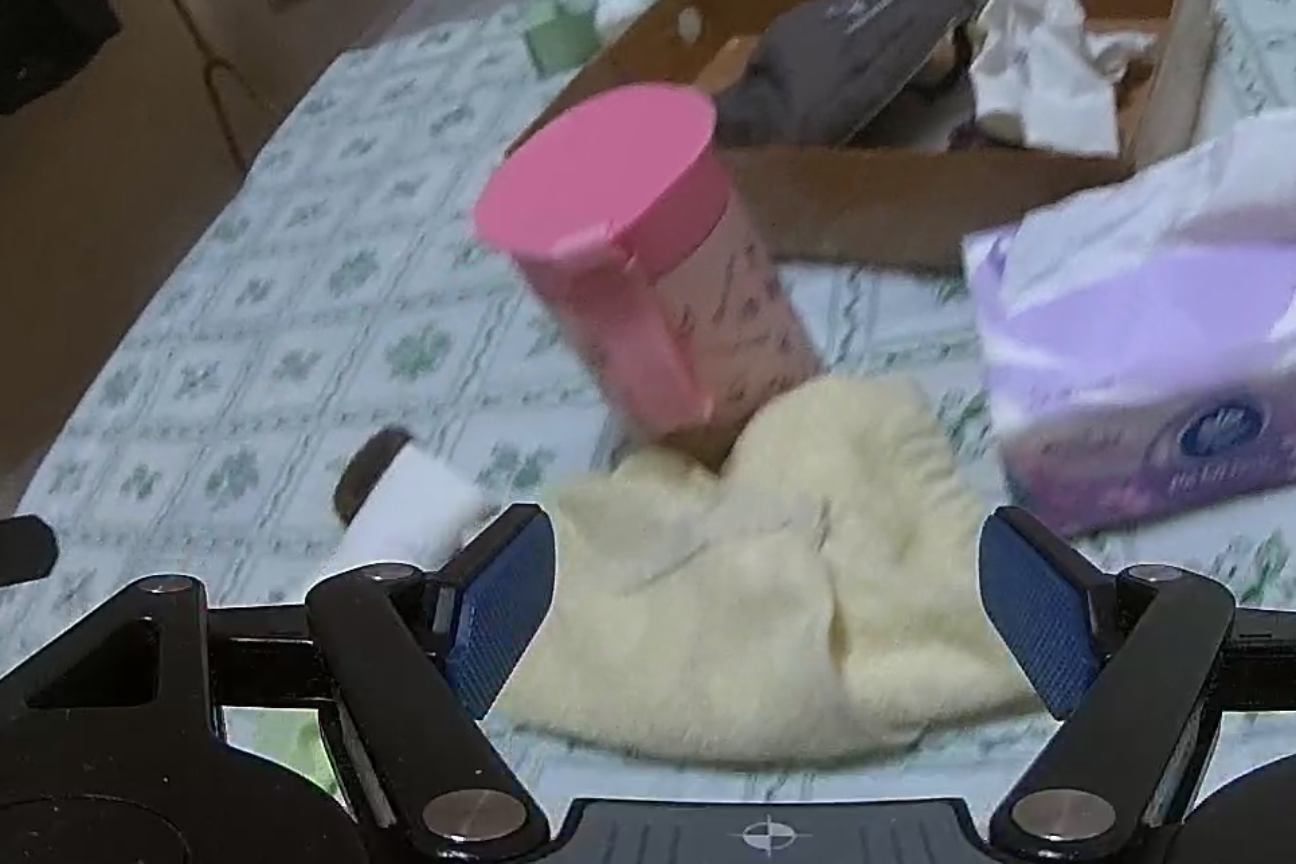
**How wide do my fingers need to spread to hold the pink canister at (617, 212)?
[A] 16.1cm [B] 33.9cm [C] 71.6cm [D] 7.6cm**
[D]

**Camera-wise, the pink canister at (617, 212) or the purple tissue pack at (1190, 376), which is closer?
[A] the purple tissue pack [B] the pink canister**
[A]

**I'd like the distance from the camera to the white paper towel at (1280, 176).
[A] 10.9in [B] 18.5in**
[A]

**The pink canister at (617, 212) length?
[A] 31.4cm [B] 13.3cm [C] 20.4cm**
[B]

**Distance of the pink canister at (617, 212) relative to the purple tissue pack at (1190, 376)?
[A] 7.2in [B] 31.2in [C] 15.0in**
[A]

